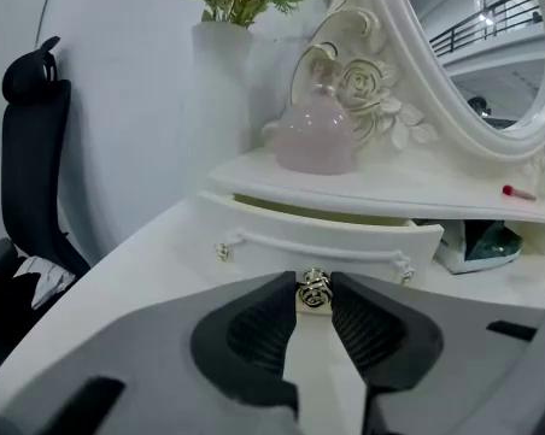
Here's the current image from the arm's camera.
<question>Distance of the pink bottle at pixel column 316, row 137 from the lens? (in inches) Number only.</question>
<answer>5.7</answer>
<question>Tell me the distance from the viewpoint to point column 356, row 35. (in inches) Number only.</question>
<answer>5.4</answer>
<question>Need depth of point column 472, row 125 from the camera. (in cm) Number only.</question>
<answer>13.7</answer>
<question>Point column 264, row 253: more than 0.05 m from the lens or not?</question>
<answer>Yes.</answer>
